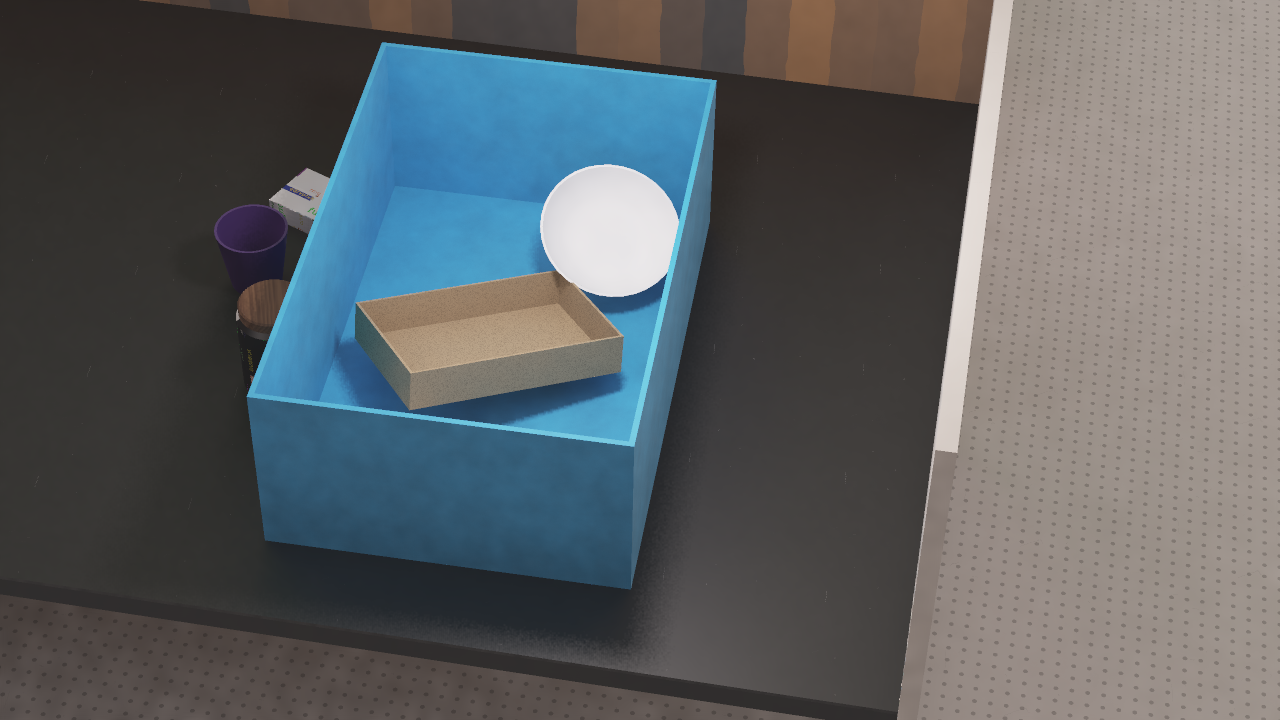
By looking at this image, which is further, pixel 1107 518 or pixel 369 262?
pixel 1107 518

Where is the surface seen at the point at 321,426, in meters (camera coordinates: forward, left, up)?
(2.627, 0.326, -0.068)

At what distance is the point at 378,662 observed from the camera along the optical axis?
11.410 ft

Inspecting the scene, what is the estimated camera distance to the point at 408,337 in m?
2.935

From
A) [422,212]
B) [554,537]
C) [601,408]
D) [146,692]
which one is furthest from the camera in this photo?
[146,692]

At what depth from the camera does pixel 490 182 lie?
3156 millimetres

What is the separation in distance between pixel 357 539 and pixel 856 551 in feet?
1.761

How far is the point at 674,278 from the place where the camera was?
2781mm

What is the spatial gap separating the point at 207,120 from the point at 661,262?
655 mm

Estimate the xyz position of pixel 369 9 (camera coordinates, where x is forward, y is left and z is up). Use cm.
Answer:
(339.5, 35.8, 46.4)

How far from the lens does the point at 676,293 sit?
111.28 inches

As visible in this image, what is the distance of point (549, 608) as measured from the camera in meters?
2.707

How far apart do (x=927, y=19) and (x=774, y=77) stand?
22.5 centimetres

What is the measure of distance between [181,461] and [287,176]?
19.43 inches

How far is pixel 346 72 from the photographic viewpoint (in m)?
3.350

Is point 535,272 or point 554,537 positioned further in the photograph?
point 535,272

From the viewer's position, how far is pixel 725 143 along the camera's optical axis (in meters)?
3.260
